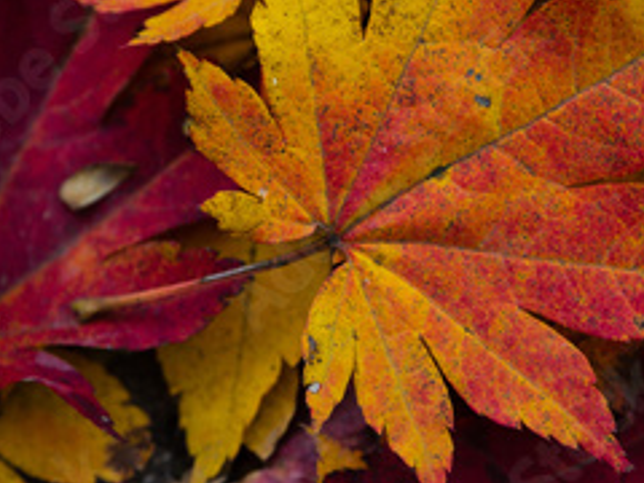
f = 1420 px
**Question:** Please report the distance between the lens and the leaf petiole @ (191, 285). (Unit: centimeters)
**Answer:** 21 centimeters

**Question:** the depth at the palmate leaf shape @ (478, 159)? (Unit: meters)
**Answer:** 0.19 meters

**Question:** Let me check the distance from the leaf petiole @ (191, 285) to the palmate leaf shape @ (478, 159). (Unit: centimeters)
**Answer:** 5 centimeters

